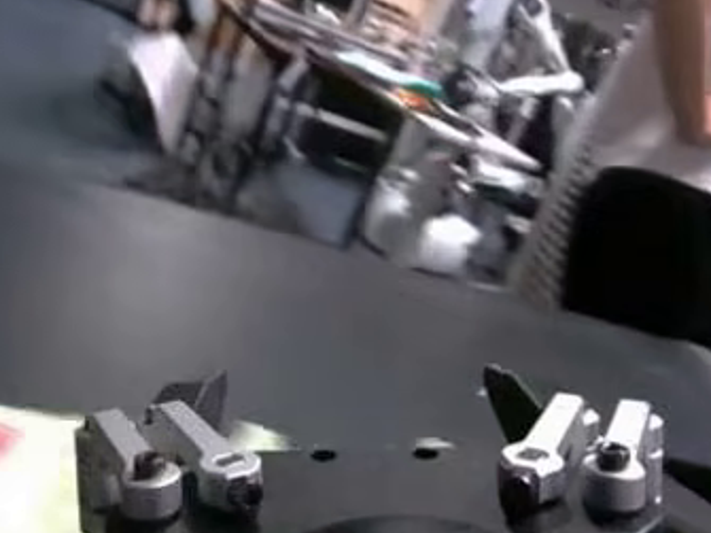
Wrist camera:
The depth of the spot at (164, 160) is 309.9 cm.
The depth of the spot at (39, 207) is 51.9 cm.
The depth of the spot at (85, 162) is 273.2 cm.
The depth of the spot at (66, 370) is 38.1 cm.
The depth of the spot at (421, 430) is 47.5 cm.
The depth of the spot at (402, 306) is 64.1 cm.
